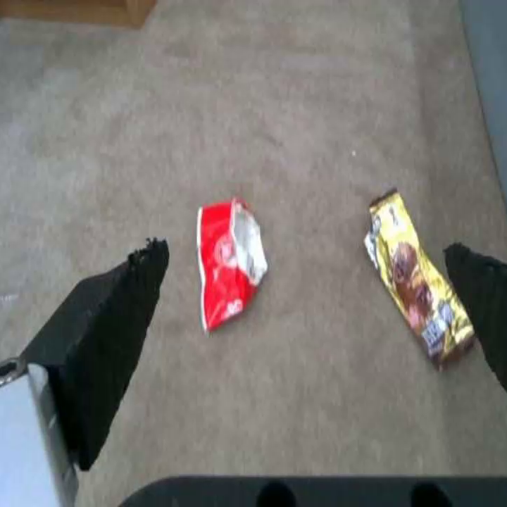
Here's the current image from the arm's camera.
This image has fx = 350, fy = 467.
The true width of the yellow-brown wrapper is 73 mm.
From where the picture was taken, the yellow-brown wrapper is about 487 mm away.
